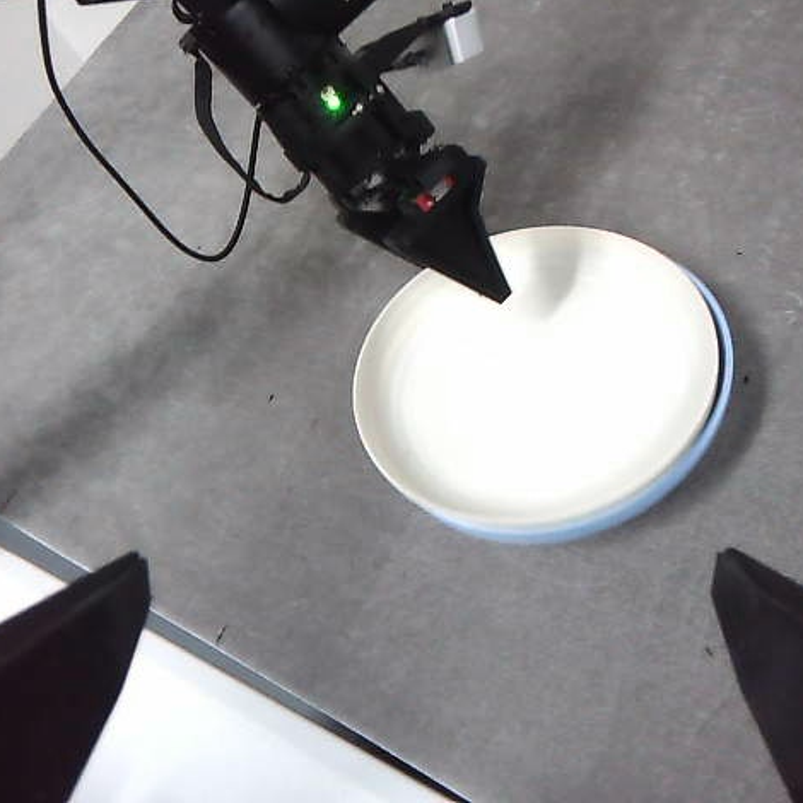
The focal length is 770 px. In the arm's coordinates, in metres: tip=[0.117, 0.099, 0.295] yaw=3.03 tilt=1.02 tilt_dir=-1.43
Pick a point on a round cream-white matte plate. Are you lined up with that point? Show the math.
Round cream-white matte plate: at (528, 410)
Going straight down, the gripper lands at: (663, 800)
Gap right in the picture ≈ -0.040 m
Gap up in the picture ≈ 0.195 m
Picture right, in the arm's axes = (cos(yaw), sin(yaw)) = (cos(3.03), sin(3.03)) = (-0.994, 0.111)
Picture up, in the arm's axes = (-sin(yaw), cos(yaw)) = (-0.111, -0.994)
Move = gap right × picture right + gap up × picture up = -0.040 × (-0.994, 0.111) + 0.195 × (-0.111, -0.994) = (0.018, -0.198) m
New position = tip + move = (0.117, 0.099) + (0.018, -0.198) = (0.135, -0.099) m
Length of the move = √(0.018² + (-0.198)²) = 0.199 m
Lined up (within 0.02 m)? 0.199 ≥ 0.02, so no
